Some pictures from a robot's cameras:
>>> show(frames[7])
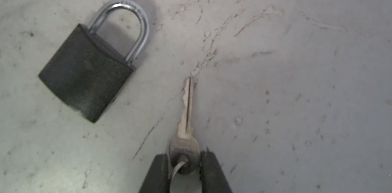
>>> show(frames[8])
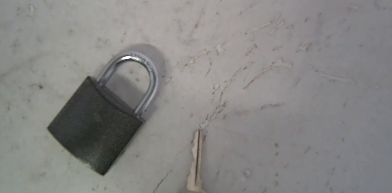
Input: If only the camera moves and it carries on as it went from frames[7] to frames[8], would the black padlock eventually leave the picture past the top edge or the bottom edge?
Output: The bottom edge.
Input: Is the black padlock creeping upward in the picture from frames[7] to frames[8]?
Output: No.
